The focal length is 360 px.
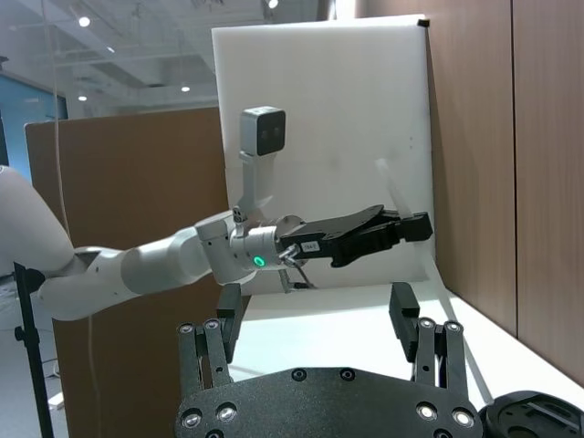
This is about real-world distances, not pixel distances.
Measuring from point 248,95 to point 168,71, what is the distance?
3728 mm

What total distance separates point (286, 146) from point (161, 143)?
1.007 ft

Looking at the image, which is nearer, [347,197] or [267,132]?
[267,132]

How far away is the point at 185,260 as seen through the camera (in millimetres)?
438

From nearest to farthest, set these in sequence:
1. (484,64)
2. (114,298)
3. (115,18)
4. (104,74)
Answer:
(114,298)
(484,64)
(115,18)
(104,74)

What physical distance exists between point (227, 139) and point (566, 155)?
2.203 ft

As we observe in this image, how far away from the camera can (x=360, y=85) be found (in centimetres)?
86.9

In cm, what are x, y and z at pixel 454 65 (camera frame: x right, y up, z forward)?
(33.4, 32.0, 73.9)

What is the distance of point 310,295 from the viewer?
2.969 feet

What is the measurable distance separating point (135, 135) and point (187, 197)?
195 millimetres

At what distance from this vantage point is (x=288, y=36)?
2.784 feet

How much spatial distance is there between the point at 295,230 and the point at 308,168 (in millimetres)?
549

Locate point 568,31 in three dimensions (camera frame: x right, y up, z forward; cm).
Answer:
(34.6, 23.6, 44.8)

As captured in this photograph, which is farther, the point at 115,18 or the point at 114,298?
the point at 115,18

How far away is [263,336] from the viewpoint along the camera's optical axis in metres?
0.712

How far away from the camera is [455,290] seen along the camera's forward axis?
82.5 cm

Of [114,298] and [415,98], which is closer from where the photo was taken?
[114,298]

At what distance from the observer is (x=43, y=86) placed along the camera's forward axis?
3709mm

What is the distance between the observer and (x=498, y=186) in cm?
62.2

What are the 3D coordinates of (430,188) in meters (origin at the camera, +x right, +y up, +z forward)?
(0.346, 0.078, 0.908)

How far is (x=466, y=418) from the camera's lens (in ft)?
0.333

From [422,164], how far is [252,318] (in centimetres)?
55.8

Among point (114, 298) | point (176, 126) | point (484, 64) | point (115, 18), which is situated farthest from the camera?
point (115, 18)
